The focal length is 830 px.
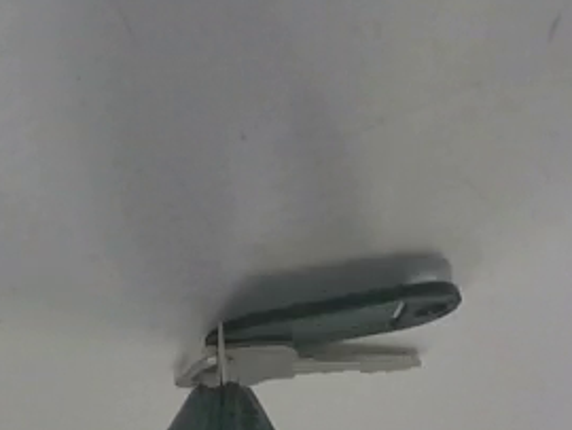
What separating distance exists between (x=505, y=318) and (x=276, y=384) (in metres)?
0.052

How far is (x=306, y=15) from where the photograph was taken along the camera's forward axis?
0.370ft

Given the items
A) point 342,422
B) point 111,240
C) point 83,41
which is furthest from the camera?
point 342,422

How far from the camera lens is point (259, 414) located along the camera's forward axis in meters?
0.123

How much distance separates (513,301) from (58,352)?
0.094 metres

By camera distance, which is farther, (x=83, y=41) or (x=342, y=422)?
(x=342, y=422)

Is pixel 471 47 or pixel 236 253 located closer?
pixel 471 47

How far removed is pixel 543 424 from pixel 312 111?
0.461ft

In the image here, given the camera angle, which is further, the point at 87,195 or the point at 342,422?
the point at 342,422

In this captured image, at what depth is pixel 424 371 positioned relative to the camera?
7.48 inches

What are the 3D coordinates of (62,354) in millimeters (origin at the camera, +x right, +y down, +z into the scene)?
(-43, 27, 156)

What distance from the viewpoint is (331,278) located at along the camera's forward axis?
156 mm

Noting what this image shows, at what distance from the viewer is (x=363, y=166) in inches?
5.37

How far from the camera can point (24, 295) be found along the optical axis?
141 mm

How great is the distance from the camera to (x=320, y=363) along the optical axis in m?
0.169

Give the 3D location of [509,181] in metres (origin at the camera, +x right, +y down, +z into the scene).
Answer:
(0.038, -0.005, 0.147)

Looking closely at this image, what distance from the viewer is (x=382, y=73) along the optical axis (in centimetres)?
12.3

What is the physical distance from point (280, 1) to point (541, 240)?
0.079m

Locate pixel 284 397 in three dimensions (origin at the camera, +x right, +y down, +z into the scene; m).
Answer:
(0.000, 0.042, 0.186)

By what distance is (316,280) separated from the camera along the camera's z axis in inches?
6.13

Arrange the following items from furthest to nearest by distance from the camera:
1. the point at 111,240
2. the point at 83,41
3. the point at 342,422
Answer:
the point at 342,422, the point at 111,240, the point at 83,41

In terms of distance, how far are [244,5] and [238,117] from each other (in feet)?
0.061

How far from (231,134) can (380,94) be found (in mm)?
23
